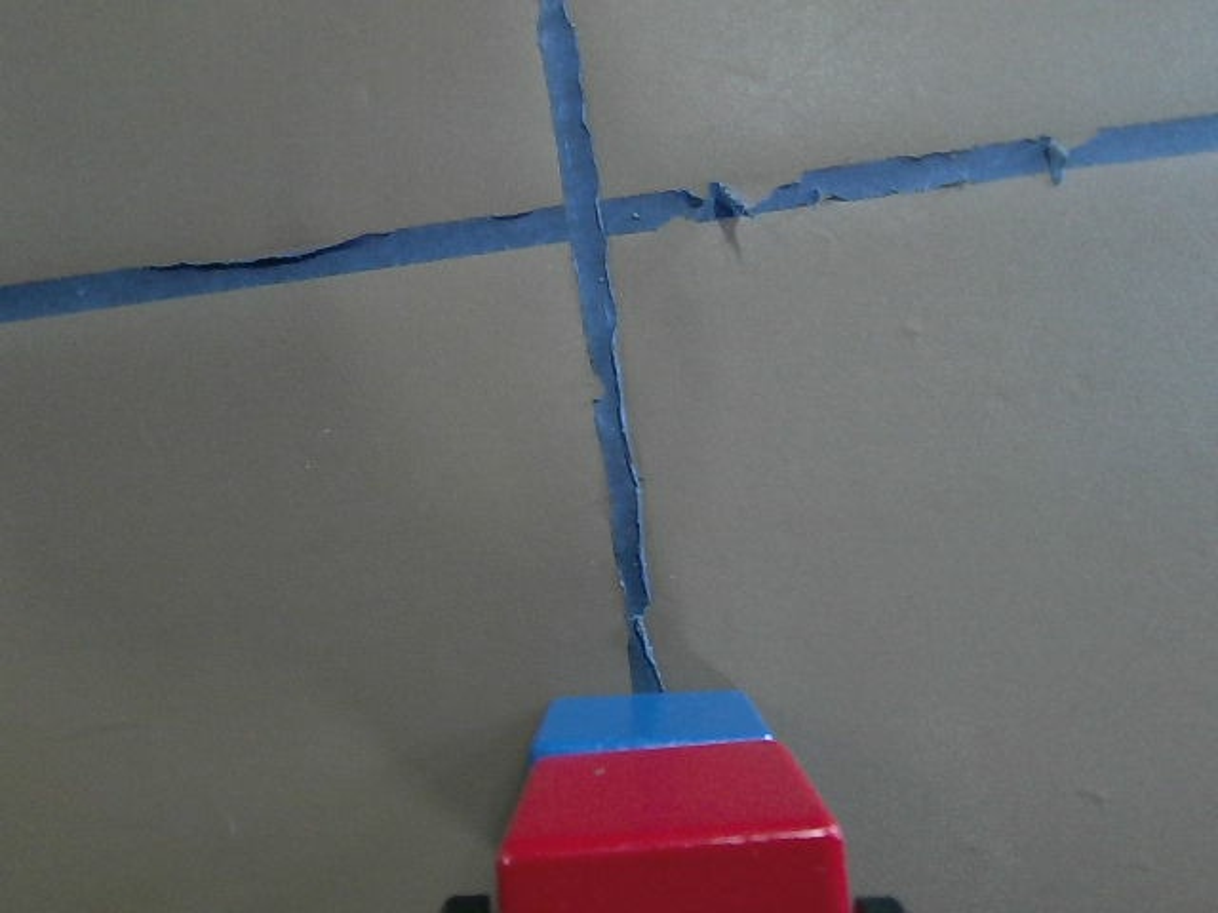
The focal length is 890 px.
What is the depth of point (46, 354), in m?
0.23
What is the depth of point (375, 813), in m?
0.23
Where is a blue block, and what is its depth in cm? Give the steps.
Location: (577, 731)
Endpoints: (540, 731), (756, 710)
Size in pixels = sqrt((756 - 540)^2 + (731 - 710)^2) = 217 px
True size: about 4.9 cm
Depth = focal length * true size / size in pixels = 890 * 4.9 / 217 = 20.1 cm
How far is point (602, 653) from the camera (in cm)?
22.9
